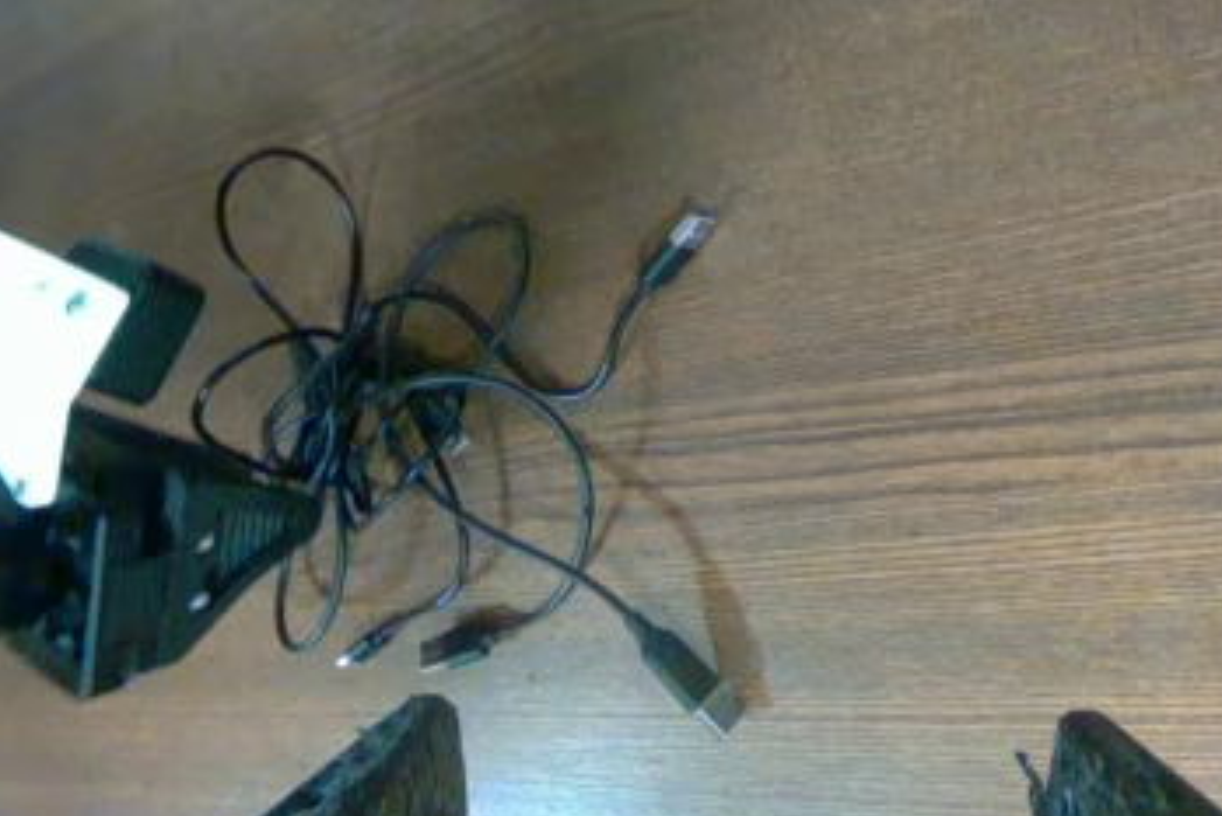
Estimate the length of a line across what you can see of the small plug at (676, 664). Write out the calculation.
Physical size ≈ 4.9 cm
Opposite edges: (633, 621), (735, 723)
Size in the image = √((735 − 633)² + (723 − 621)²) = 144 px
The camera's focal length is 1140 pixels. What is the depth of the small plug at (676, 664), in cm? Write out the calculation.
Distance = focal length × physical size / size in the image = 1140 × 4.9 / 144 = 38.8 cm
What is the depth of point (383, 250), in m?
0.46
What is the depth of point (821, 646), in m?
0.36
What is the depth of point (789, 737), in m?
0.37
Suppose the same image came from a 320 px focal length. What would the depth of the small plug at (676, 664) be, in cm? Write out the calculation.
Distance = focal length × physical size / size in the image = 320 × 4.9 / 144 = 10.9 cm
